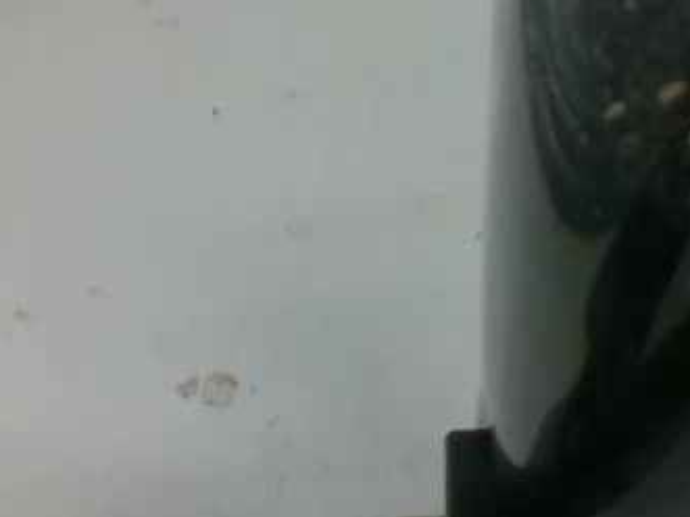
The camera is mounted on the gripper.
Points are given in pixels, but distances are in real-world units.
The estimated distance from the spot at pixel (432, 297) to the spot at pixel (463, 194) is 4.4 centimetres.
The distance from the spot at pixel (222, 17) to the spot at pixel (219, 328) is 15.5 centimetres.
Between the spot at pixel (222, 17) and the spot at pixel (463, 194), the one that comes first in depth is the spot at pixel (463, 194).
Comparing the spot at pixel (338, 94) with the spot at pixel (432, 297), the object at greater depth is the spot at pixel (338, 94).
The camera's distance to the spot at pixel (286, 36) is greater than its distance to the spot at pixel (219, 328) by 7.9 centimetres.
